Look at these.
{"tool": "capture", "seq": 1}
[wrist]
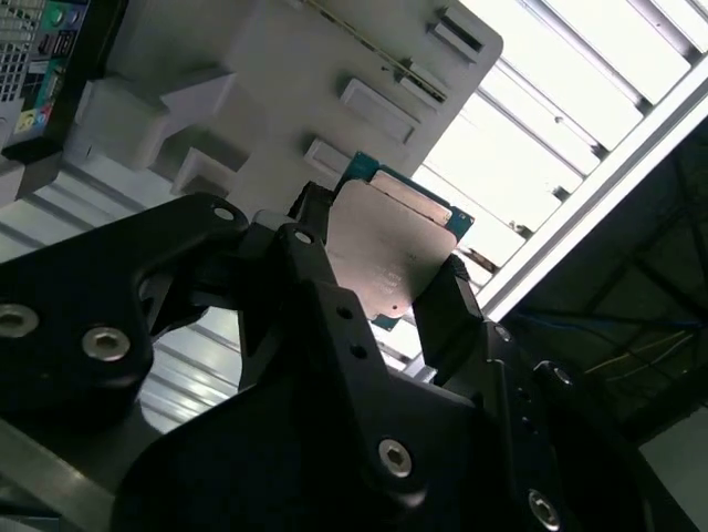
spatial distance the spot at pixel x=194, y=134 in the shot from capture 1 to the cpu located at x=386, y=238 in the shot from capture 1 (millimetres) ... 223
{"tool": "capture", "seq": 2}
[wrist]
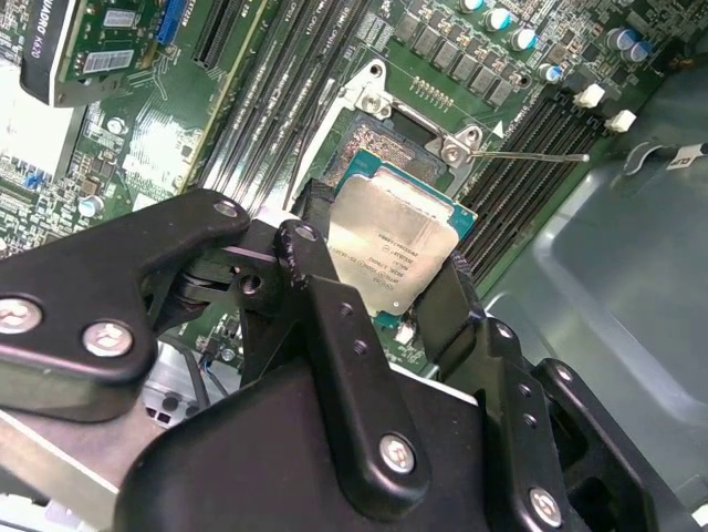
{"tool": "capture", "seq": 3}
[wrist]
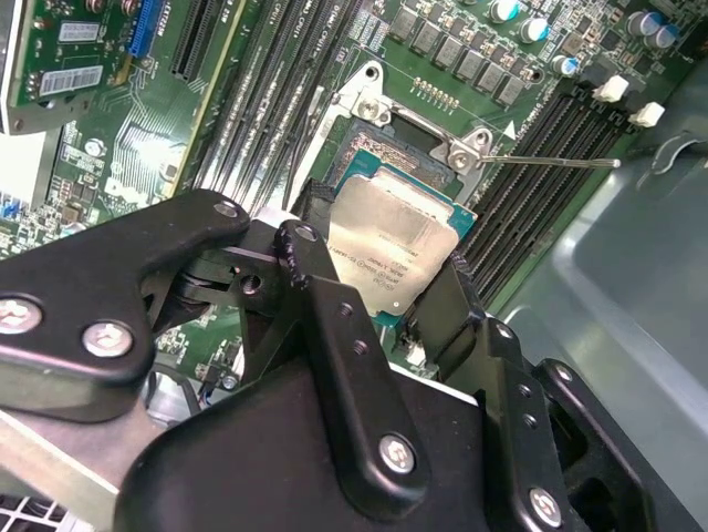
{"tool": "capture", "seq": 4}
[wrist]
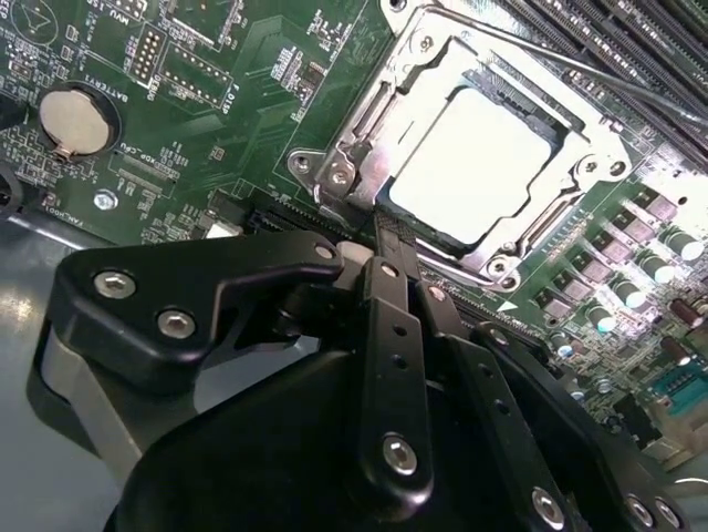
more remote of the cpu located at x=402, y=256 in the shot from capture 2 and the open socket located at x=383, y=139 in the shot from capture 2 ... open socket
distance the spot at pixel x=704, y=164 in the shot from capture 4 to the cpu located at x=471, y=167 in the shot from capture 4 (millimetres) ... 82
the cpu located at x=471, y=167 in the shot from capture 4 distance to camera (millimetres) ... 144
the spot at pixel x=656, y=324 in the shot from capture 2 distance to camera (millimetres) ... 158
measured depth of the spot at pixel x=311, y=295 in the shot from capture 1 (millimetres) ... 88
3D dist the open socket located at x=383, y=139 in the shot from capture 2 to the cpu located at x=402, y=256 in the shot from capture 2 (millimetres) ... 86
